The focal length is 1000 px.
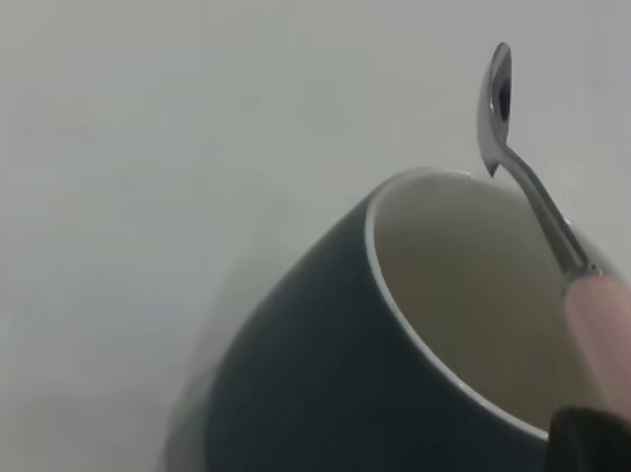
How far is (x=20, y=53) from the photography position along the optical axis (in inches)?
13.19

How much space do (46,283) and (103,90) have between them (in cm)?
9.3

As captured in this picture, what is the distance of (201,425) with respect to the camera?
10.47 inches

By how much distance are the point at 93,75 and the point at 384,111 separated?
0.424 feet

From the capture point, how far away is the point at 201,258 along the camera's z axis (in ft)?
1.011

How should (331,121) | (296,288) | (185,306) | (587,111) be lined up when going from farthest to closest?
1. (587,111)
2. (331,121)
3. (185,306)
4. (296,288)

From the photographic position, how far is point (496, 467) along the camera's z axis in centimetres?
19.4

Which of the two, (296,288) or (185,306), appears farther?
(185,306)

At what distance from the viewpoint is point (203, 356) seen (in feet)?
0.925

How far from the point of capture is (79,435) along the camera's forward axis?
24.8 centimetres

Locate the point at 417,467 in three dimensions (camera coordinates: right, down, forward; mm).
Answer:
(20, 46, 200)

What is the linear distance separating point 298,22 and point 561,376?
0.804 ft

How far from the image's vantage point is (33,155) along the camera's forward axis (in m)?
0.305

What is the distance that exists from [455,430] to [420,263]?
0.065 meters

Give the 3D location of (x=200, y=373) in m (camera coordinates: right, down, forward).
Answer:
(-0.032, 0.038, 0.277)

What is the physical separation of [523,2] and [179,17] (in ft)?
0.815

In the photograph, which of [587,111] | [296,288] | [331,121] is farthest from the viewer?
[587,111]

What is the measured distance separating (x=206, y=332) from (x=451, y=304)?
7.5 cm

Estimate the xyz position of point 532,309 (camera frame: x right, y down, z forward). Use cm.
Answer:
(5.2, 1.8, 24.3)

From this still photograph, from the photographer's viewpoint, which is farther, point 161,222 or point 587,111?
point 587,111

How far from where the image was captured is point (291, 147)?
37.0 centimetres

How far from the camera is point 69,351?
263mm
